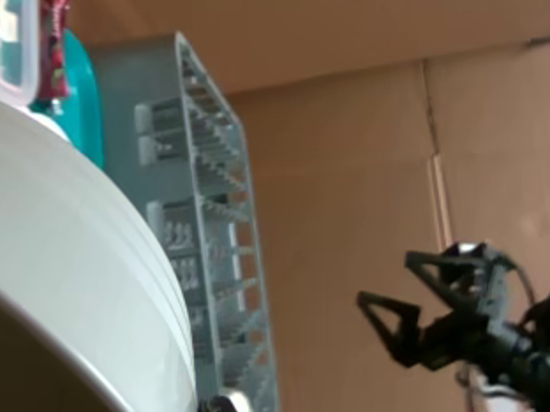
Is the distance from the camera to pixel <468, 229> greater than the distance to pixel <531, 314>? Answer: yes
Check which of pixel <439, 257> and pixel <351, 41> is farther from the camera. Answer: pixel <351, 41>
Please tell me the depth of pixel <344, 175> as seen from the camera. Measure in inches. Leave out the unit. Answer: 47.2
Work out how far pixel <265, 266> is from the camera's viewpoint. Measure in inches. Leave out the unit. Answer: 46.4
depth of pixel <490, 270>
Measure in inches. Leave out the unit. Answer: 21.7
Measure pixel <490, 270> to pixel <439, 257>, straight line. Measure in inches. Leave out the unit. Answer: 1.8
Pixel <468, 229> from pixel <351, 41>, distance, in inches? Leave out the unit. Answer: 16.9
